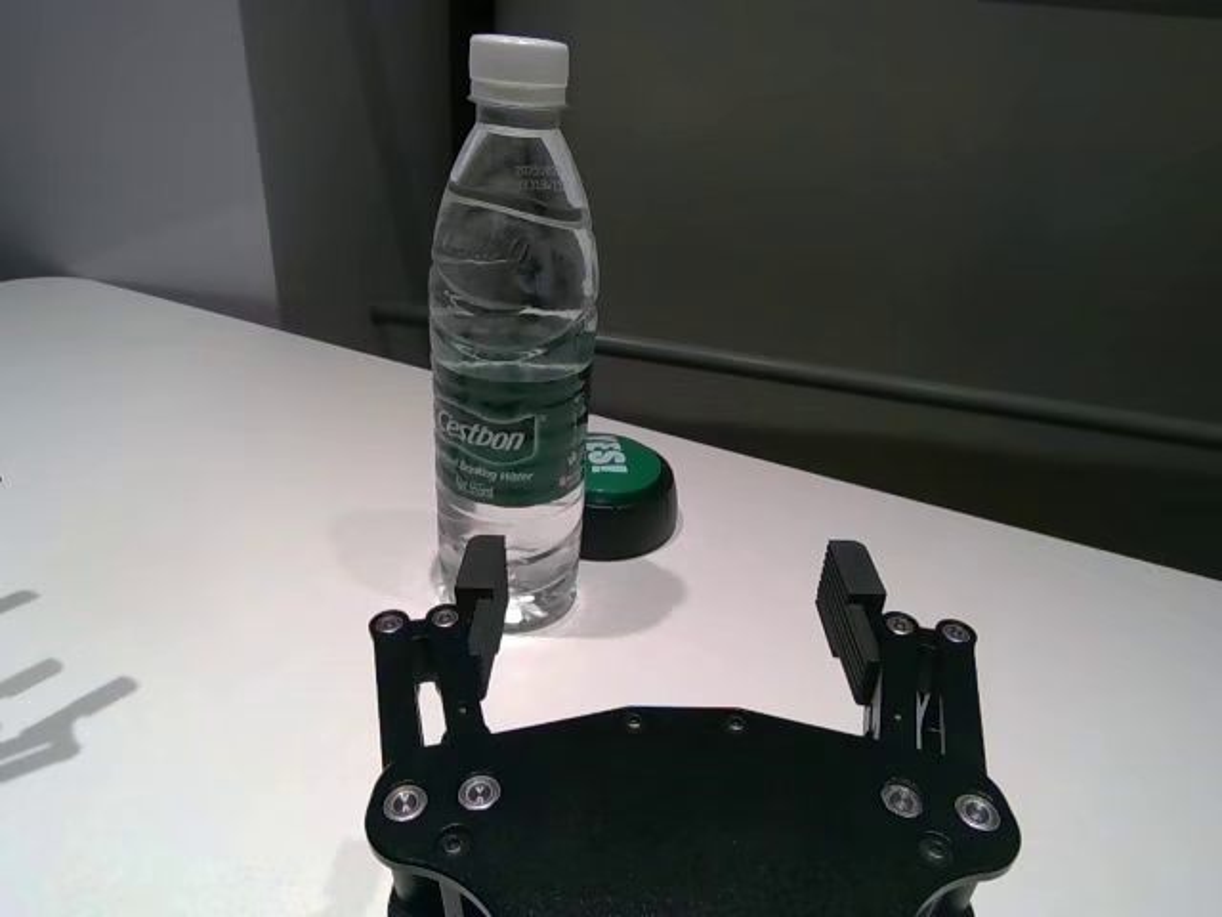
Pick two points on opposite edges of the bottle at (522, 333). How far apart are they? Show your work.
Actual span ≈ 5.7 cm
Opposite edges: (430, 333), (594, 333)
Span in the image = 594 - 430 = 164 px
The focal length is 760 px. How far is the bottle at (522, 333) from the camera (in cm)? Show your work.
Distance from the camera = focal length · actual span / span in the image = 760 · 5.7 / 164 = 26.4 cm
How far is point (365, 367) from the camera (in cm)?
54.4
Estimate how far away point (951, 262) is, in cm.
81.7
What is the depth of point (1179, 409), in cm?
83.4
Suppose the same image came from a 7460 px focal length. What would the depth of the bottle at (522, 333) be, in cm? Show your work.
Distance from the camera = focal length · actual span / span in the image = 7460 · 5.7 / 164 = 259.3 cm
